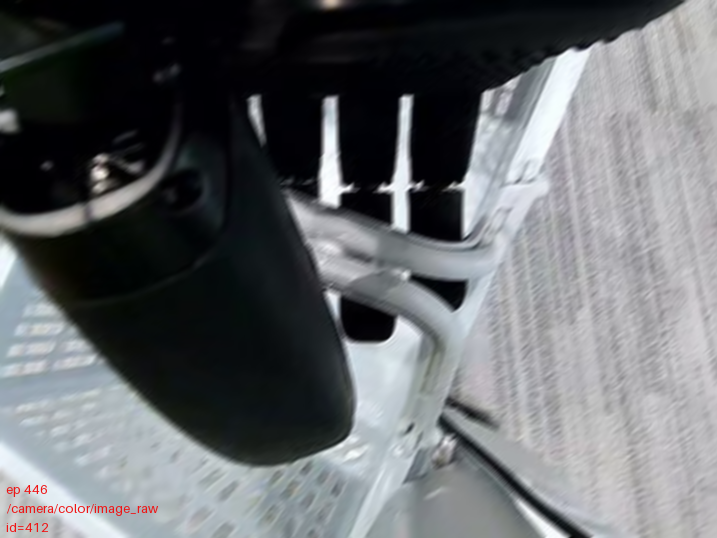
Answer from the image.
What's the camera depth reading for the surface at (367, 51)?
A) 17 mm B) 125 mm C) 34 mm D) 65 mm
D) 65 mm
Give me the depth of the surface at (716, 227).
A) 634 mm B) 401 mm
A) 634 mm
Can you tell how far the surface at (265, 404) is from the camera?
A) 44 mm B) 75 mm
B) 75 mm
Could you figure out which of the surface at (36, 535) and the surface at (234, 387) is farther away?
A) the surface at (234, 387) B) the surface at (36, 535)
B) the surface at (36, 535)
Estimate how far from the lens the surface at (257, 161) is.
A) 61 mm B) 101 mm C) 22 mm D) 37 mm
A) 61 mm
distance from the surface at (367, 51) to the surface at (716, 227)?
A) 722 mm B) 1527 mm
A) 722 mm
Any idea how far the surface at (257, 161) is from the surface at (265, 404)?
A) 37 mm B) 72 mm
A) 37 mm
